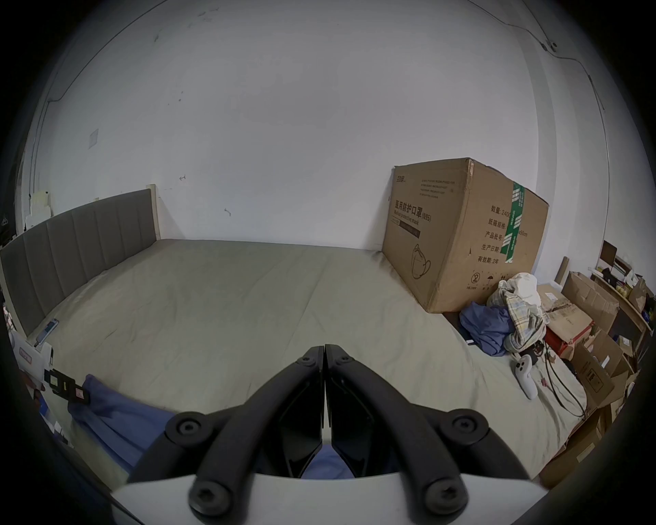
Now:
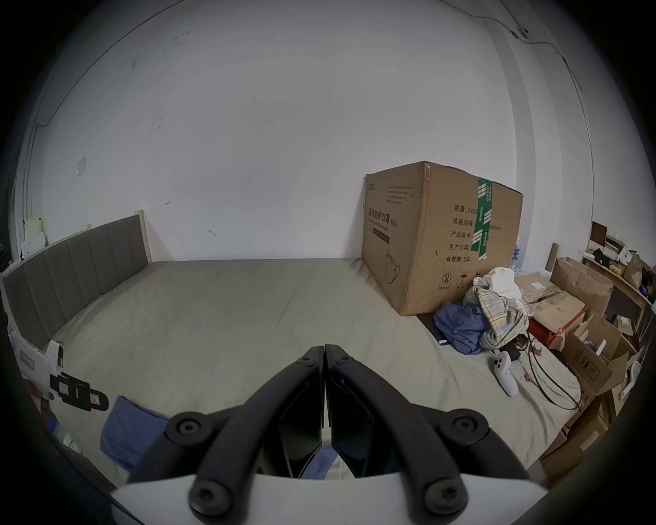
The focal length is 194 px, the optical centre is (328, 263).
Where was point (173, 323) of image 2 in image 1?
[183, 305]
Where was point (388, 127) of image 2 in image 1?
[420, 121]
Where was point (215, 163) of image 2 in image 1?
[238, 140]
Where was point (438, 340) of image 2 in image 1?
[465, 340]
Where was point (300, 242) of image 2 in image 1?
[321, 229]
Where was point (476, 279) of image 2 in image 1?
[501, 282]
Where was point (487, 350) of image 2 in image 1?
[509, 353]
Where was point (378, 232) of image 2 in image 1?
[406, 225]
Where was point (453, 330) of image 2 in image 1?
[480, 330]
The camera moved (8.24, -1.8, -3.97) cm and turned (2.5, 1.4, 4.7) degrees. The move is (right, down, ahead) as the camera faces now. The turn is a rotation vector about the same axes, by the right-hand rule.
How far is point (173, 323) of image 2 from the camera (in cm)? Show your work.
In image 1: (183, 305)
Lens distortion: too large to triangulate
Estimated depth ~ 49.7 cm
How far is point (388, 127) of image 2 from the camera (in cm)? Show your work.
In image 1: (420, 121)
Lens distortion: too large to triangulate
Estimated depth ~ 91.7 cm
